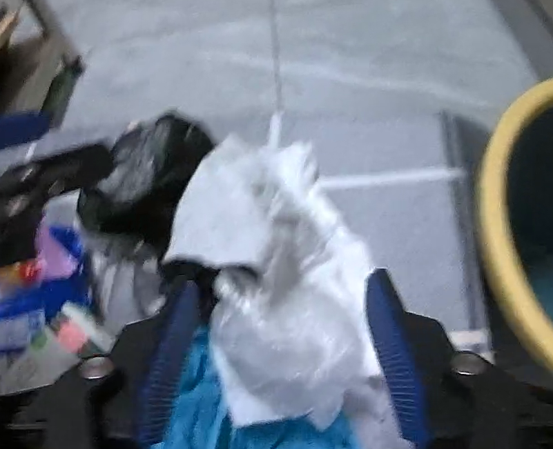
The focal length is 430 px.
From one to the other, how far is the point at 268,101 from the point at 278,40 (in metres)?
0.153

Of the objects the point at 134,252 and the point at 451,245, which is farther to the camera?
the point at 451,245

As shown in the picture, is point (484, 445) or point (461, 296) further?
point (461, 296)

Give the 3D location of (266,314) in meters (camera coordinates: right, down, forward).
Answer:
(-0.005, 0.039, 0.184)

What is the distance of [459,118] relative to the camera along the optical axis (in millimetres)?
318

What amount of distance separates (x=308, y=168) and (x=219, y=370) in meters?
0.162

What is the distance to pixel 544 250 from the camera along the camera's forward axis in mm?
433

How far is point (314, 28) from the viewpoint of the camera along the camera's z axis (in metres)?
0.729

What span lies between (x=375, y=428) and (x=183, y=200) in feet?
0.560

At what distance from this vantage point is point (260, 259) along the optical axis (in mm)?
185

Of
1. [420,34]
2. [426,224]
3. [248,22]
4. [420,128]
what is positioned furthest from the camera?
[248,22]

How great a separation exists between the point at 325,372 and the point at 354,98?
1.772 ft

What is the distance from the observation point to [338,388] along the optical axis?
18.2 cm

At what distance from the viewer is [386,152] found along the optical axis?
1.006 feet

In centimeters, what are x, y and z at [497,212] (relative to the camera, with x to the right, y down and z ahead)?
(13.5, -0.5, 23.6)

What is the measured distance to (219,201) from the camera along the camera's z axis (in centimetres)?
20.8

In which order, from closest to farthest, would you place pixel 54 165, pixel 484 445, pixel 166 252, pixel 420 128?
pixel 484 445
pixel 54 165
pixel 166 252
pixel 420 128

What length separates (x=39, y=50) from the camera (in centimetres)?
66.6

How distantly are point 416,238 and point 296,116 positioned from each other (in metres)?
0.140

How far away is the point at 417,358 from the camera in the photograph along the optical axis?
0.284 feet

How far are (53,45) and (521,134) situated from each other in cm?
78.0

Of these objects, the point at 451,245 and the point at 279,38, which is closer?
the point at 451,245

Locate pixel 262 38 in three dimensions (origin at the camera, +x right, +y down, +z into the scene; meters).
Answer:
(-0.026, -0.345, 0.736)
